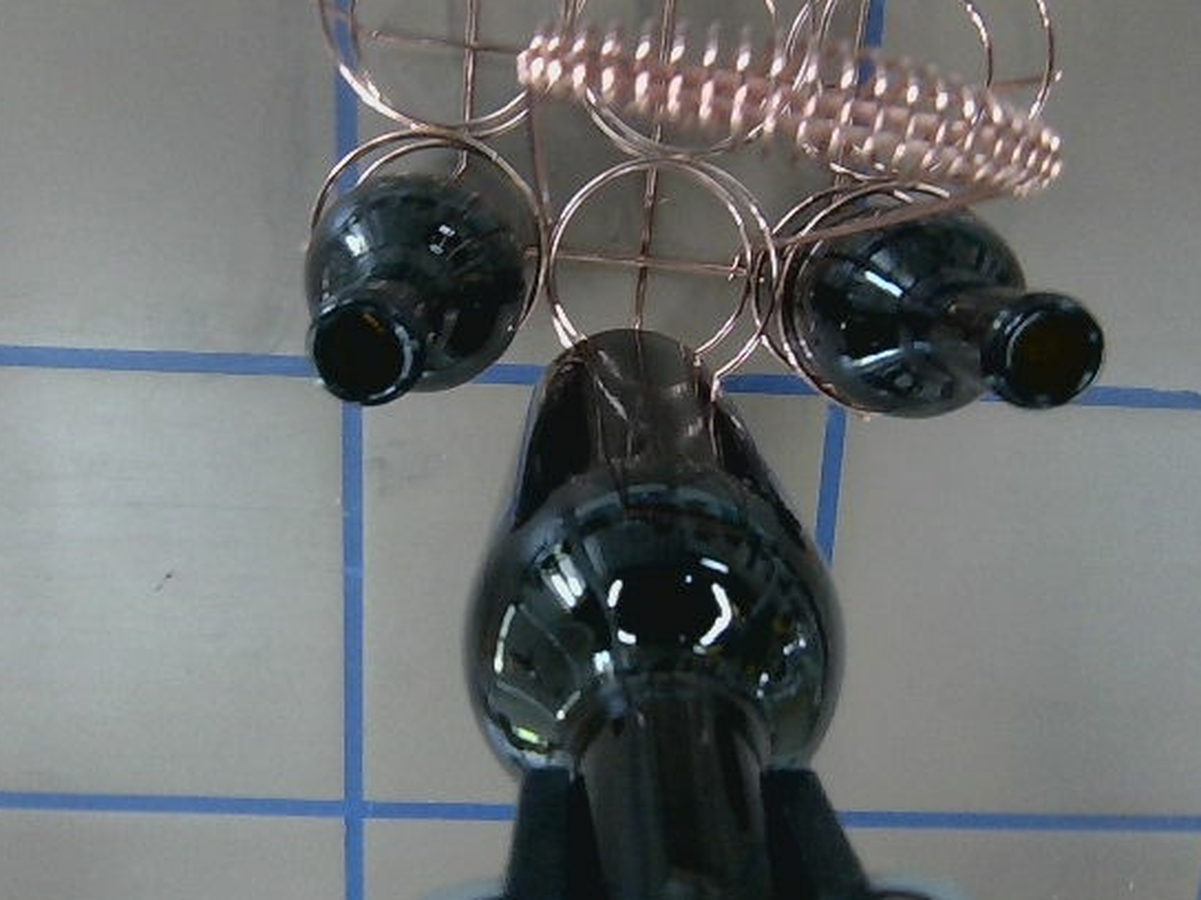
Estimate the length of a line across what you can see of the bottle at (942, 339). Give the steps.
True size ≈ 6.1 cm
Opposite edges: (934, 218), (948, 409)
Size in pixels = √((948 - 934)² + (409 - 218)²) = 192 px
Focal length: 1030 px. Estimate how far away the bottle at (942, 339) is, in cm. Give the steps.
Depth = focal length × true size / size in pixels = 1030 × 6.1 / 192 = 32.7 cm
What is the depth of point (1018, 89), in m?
0.470
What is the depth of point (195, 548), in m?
0.512
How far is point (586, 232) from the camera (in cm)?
48.0
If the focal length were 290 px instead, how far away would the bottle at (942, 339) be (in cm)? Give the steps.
Depth = focal length × true size / size in pixels = 290 × 6.1 / 192 = 9.2 cm
